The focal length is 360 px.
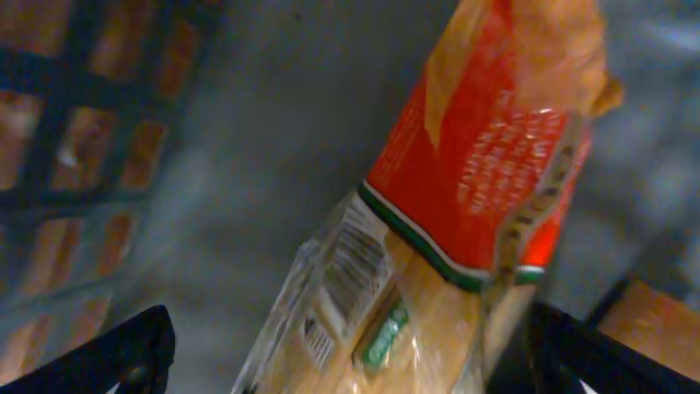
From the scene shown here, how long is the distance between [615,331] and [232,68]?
0.18 meters

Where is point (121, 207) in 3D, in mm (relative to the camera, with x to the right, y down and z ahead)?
(-93, 4, 142)

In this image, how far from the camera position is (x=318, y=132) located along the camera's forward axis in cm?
14.4

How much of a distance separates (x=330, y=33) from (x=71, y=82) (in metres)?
0.09

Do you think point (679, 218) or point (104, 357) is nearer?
point (104, 357)

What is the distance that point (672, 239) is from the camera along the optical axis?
0.418ft

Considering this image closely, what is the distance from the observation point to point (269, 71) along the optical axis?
0.14 metres

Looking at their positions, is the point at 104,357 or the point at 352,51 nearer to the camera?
the point at 104,357

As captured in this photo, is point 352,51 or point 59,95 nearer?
point 59,95

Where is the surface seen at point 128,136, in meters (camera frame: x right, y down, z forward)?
(-0.084, -0.023, 0.132)

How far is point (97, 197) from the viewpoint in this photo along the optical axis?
13.0cm

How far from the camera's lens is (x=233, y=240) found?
0.15m

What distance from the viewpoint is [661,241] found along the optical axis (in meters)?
0.13

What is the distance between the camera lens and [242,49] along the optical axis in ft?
0.48

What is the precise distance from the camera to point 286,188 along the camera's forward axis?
14.8cm

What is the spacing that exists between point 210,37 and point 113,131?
2.15 inches

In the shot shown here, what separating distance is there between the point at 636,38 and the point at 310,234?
0.453ft

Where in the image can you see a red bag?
(480, 142)
